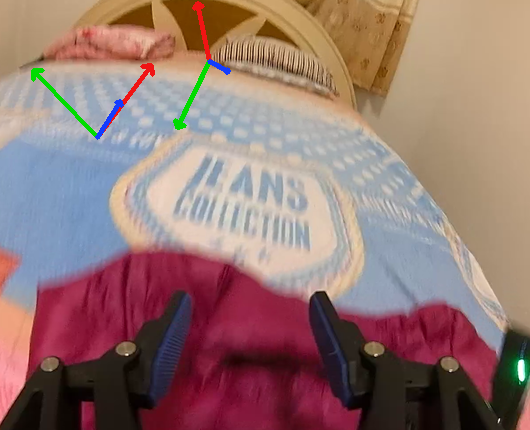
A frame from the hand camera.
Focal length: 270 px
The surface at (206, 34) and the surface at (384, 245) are 138.0cm apart.
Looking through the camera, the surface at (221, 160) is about 40.9cm away.
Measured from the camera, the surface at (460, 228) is 121.3cm away.
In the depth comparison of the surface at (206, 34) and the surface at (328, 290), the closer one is the surface at (328, 290).
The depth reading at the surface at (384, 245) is 36.5cm.
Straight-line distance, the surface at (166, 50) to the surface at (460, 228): 171.4cm.
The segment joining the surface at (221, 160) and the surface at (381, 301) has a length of 30.0cm.
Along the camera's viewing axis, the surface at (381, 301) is 27.9cm out.
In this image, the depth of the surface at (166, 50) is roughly 100.4cm.
